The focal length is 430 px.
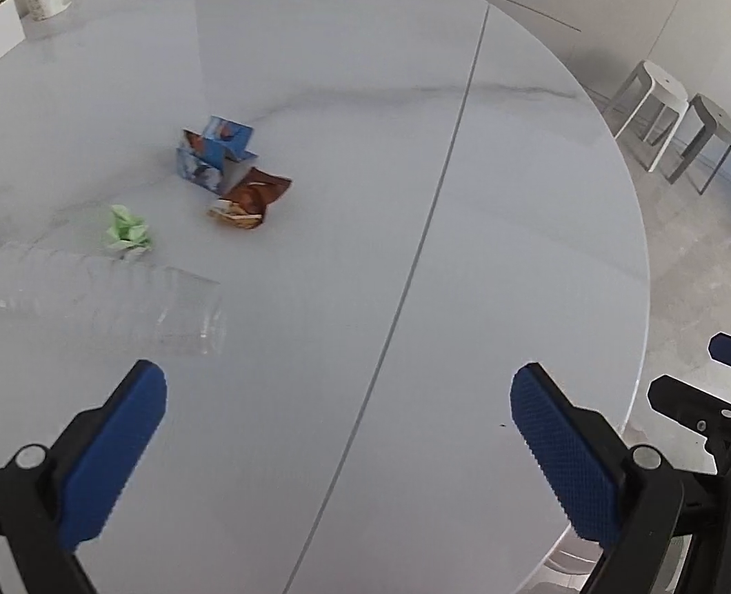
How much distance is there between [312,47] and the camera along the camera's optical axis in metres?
0.46

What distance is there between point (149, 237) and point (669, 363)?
1.58 m

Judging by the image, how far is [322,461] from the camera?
0.26 meters

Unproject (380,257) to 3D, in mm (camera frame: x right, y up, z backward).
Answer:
(12, 31, -331)

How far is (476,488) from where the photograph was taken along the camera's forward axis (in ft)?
0.85

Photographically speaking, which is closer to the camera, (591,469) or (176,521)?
(591,469)

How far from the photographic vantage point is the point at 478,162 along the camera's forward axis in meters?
0.40

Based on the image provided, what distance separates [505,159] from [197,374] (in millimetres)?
354

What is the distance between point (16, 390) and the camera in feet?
0.75

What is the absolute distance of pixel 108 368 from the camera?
0.831ft

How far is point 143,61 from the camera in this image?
0.41 m

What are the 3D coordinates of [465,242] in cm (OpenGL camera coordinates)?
(8.5, 4.5, -35.2)

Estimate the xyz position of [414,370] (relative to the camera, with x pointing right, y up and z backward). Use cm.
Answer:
(3.4, -5.1, -29.4)

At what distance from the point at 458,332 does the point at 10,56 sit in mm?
716

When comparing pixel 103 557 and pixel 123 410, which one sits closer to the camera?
pixel 123 410

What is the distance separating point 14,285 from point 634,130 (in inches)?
99.71

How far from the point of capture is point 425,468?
0.26 metres

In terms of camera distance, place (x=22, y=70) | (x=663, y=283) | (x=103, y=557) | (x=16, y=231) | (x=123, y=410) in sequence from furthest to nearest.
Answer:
(x=663, y=283) → (x=22, y=70) → (x=16, y=231) → (x=103, y=557) → (x=123, y=410)

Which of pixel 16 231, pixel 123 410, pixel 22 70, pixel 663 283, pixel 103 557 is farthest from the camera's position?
pixel 663 283

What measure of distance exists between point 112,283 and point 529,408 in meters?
0.23

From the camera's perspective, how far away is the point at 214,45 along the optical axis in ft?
1.43

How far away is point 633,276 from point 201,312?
390mm
